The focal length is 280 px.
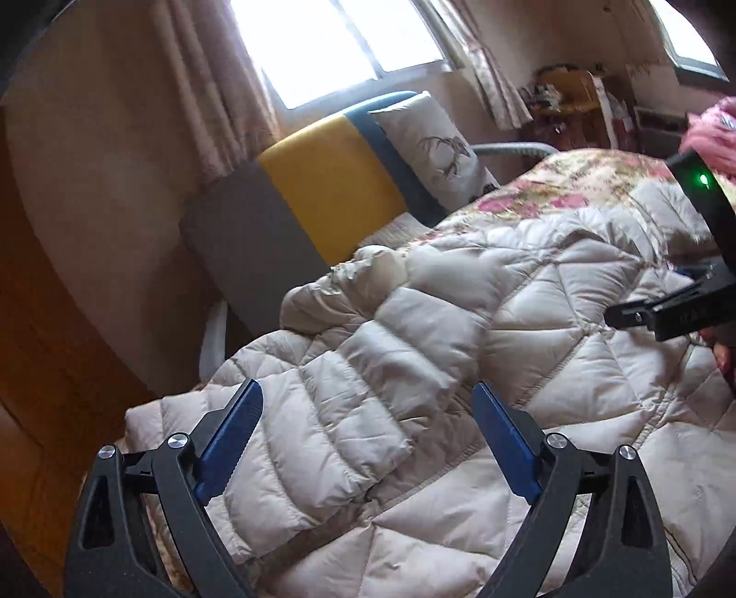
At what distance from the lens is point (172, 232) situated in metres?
1.018

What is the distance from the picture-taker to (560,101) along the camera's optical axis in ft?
4.037

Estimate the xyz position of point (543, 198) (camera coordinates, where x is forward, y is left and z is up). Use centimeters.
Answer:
(44.4, -33.6, 21.2)

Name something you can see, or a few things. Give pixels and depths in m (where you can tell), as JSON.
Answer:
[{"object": "bright window", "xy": [331, 46]}, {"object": "floral bedspread", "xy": [574, 183], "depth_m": 0.435}, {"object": "deer-print pillow", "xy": [437, 152], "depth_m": 0.903}]

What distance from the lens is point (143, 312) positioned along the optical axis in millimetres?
1087

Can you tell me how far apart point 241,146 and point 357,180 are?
1.676ft

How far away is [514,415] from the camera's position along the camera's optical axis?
0.269ft

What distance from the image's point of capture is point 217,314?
886 mm

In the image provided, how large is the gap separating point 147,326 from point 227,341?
0.590 metres

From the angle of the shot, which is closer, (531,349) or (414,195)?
(531,349)

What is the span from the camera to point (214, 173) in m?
0.940

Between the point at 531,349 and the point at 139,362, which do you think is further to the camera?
the point at 139,362

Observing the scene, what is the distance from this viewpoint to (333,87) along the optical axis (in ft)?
3.672

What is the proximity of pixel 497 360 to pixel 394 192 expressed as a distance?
0.953 meters

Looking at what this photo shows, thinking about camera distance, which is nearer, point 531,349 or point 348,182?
point 531,349

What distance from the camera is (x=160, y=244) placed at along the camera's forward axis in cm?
101.5

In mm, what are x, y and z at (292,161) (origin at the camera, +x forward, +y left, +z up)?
(919, 277, 540)

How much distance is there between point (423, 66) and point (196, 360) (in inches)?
81.04
